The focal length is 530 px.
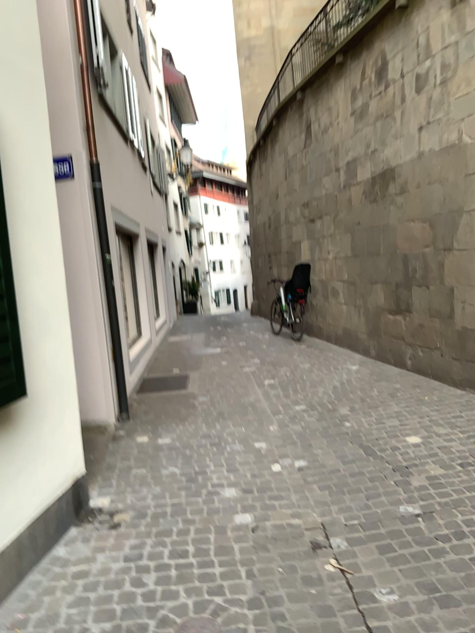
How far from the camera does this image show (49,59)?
321 cm

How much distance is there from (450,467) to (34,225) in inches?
118

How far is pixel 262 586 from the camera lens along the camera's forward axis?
245cm

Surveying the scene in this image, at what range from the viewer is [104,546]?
284 centimetres

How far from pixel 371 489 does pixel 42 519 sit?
195 cm

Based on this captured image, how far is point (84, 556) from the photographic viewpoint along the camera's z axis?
9.03 ft

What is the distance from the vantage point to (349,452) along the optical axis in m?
3.97

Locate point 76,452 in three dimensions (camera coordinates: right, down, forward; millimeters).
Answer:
(-996, 849, 3271)

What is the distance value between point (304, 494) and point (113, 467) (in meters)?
1.47

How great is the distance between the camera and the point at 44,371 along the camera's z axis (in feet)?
9.71

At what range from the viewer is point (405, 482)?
3379 millimetres

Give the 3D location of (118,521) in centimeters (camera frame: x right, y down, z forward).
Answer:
(-70, 121, 311)

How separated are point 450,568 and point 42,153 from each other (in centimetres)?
299

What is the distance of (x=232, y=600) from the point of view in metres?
2.35

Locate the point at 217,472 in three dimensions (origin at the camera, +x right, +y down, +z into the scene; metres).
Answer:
(-0.15, 1.12, 3.77)

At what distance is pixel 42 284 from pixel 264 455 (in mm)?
2102

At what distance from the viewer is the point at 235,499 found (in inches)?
131
